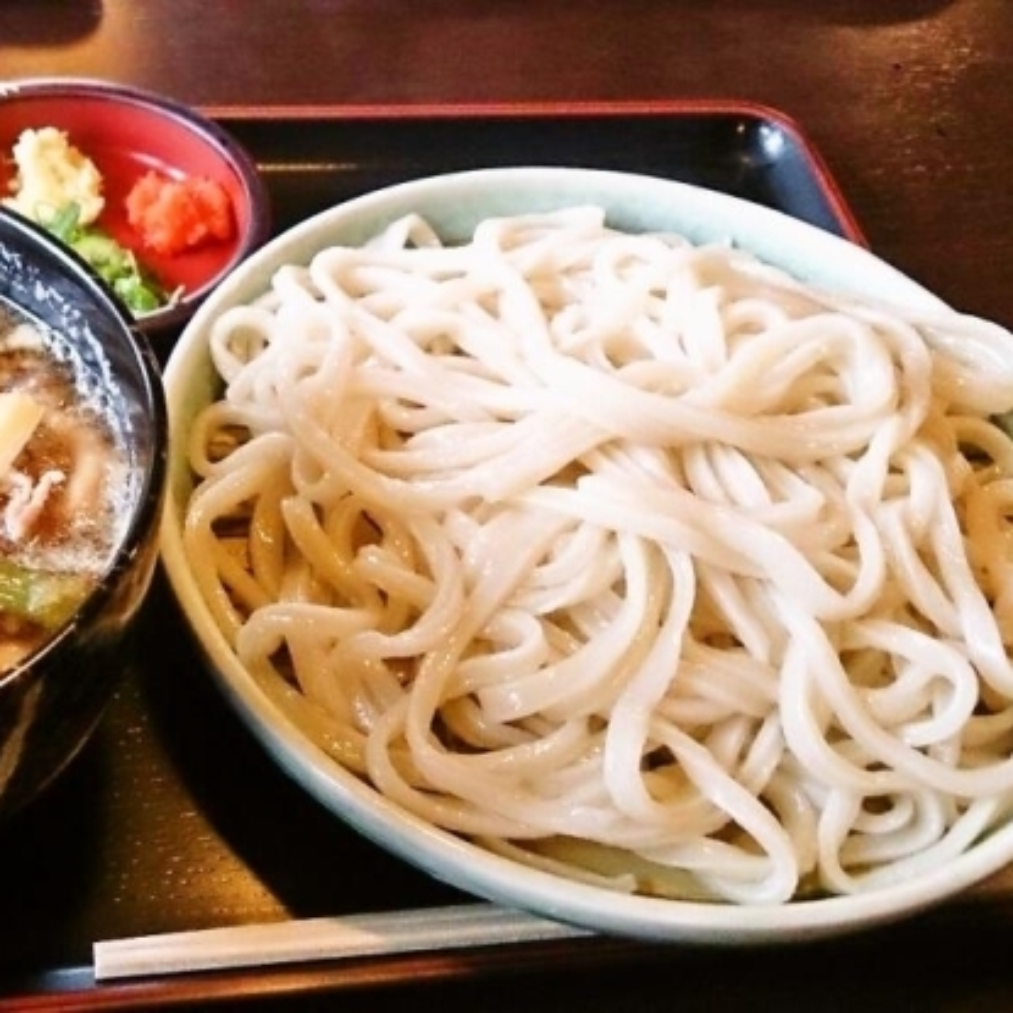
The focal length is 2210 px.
Operator: Planning a pinch grasp on the red pickled vegetable located at 179,213: how wide is it, in millimeters? Leave out the unit.
Robot: 30
Operator: Nearer to camera: the chopstick located at 452,928, or the red pickled vegetable located at 179,213?
Robot: chopstick
Operator: Please estimate how far the red pickled vegetable located at 179,213 lies from the chopstick located at 452,928. I need it in millimeters. Leave out the unit.
Robot: 234
